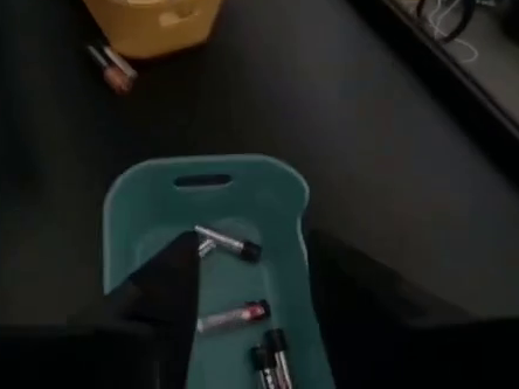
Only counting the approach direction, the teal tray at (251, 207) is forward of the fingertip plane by 11.2 cm.
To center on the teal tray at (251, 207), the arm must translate right.
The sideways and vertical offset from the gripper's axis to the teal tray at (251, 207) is 1.4 cm right and 3.9 cm down.
